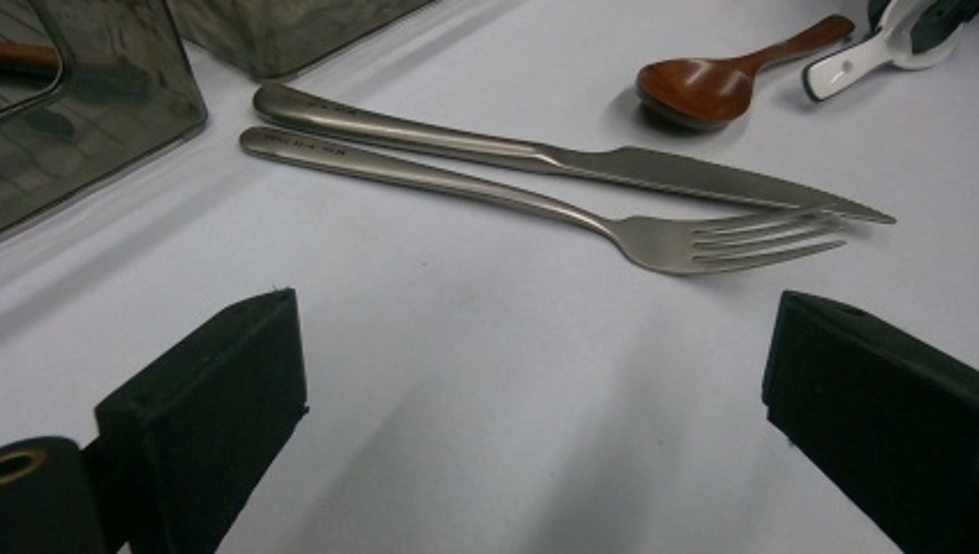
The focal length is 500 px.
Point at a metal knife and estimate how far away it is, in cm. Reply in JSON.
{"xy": [654, 169], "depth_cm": 18.2}
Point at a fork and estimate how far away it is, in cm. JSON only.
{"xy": [670, 248], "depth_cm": 16.3}
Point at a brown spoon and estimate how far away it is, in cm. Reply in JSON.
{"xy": [696, 88], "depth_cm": 20.6}
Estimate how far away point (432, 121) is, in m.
0.194
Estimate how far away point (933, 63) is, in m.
0.263
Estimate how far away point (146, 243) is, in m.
0.146
